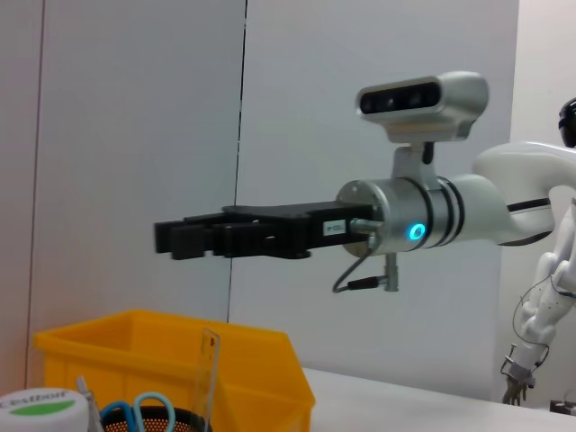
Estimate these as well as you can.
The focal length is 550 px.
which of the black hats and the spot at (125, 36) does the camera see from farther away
Not in view
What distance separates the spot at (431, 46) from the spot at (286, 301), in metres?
Approx. 0.429 m
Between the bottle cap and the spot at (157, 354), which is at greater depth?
The spot at (157, 354)
